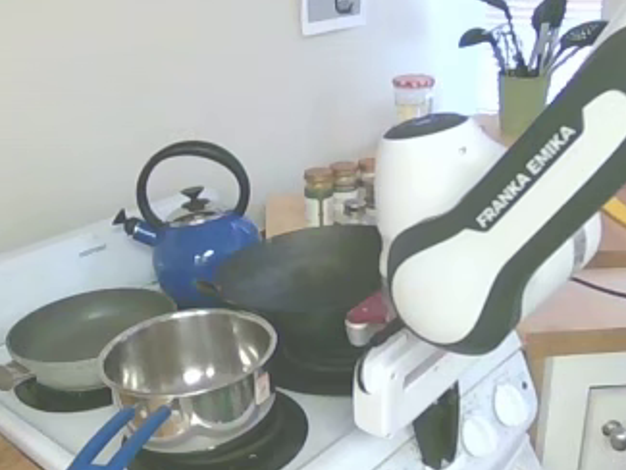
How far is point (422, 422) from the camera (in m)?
0.72
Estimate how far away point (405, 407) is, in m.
0.65
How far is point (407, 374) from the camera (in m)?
0.65
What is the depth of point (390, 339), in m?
0.64
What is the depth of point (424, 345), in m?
0.65
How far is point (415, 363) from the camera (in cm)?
64.7
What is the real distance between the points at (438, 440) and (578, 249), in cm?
26.3
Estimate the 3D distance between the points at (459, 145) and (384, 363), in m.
0.19
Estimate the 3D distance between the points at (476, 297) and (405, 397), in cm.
19.3
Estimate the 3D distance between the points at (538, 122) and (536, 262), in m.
0.09
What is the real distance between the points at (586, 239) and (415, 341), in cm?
16.7
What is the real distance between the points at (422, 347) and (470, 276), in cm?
18.3
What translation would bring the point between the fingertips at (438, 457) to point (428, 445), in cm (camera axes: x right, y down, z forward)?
-1.3, -1.6, -1.7
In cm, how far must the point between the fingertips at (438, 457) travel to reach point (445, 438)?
3.4
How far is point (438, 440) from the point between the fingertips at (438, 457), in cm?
4.2
